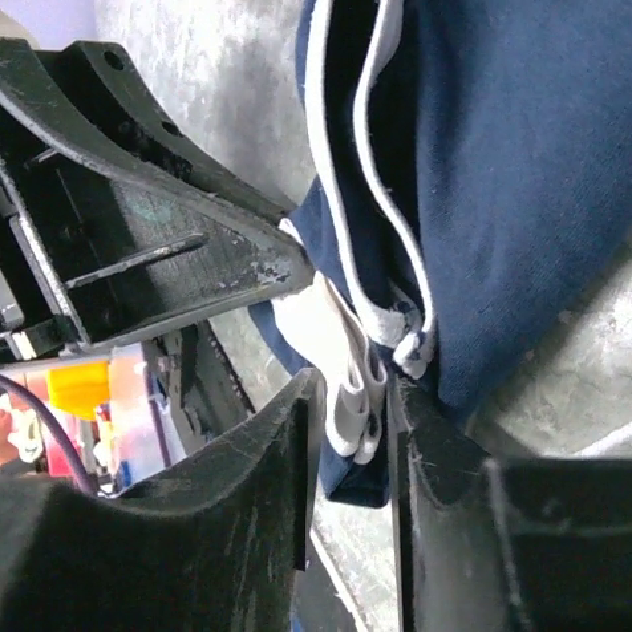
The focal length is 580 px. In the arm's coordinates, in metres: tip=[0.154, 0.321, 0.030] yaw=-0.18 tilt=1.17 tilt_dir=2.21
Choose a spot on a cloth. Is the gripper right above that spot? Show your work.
Cloth: at (511, 110)
Where the gripper would land: (357, 382)
Offset right in the picture ≈ 0.042 m
Offset up in the picture ≈ 0.063 m
Picture right, in the arm's axes = (cos(yaw), sin(yaw)) = (cos(-0.18), sin(-0.18)) = (0.984, -0.179)
Picture up, in the arm's axes = (-sin(yaw), cos(yaw)) = (0.179, 0.984)
Move = offset right * picture right + offset up * picture up = 0.042 * (0.984, -0.179) + 0.063 * (0.179, 0.984) = (0.053, 0.054) m
Target = tip + move = (0.154, 0.321) + (0.053, 0.054) = (0.207, 0.375) m
Distance to move = sqrt(0.053^2 + 0.054^2) = 0.076 m
Lined up (within 0.02 m)? 0.076 >= 0.02, so no
